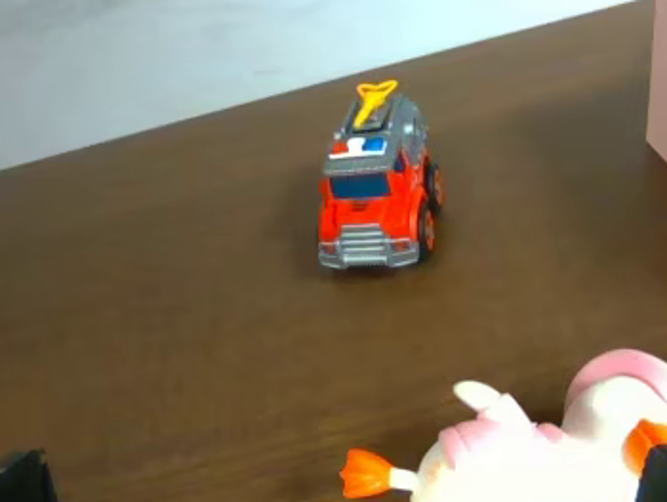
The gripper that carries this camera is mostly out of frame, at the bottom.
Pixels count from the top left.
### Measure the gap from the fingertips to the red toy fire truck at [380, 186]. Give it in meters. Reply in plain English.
Straight-line range from the fingertips to the red toy fire truck at [380, 186]: 0.240 meters.

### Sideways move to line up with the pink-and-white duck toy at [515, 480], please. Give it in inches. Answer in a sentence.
To be in line with the pink-and-white duck toy at [515, 480], the fingertips should slide 2.0 inches to the right.

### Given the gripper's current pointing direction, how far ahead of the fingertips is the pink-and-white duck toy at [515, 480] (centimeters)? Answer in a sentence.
Looking down the gripper's axis, the fingertips are behind the pink-and-white duck toy at [515, 480] by 7.2 centimeters.

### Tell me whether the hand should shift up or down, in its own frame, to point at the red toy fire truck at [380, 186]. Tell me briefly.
Go down.

